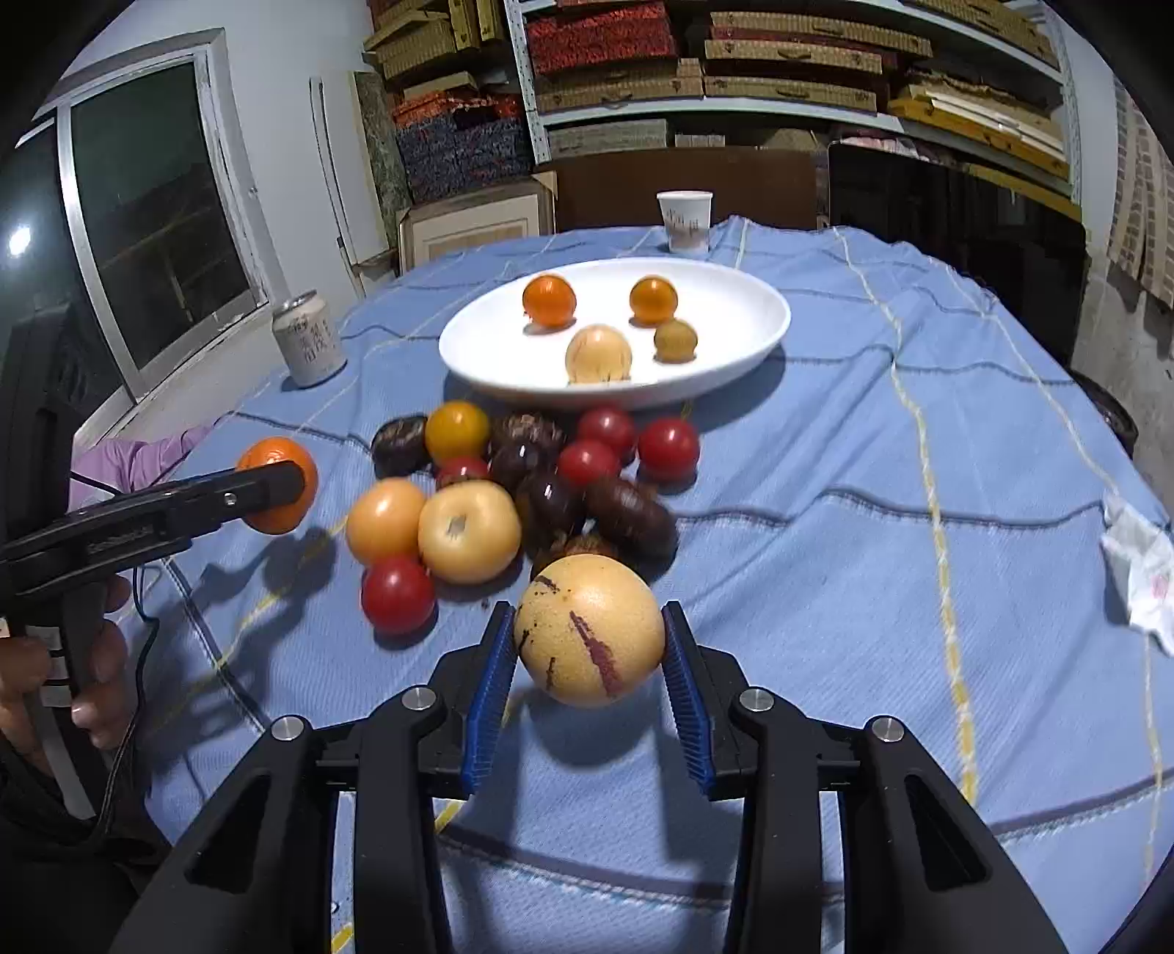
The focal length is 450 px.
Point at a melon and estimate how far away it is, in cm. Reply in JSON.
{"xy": [589, 630], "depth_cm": 10.2}
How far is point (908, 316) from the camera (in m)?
0.31
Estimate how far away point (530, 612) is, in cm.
10.9
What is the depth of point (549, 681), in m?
0.10
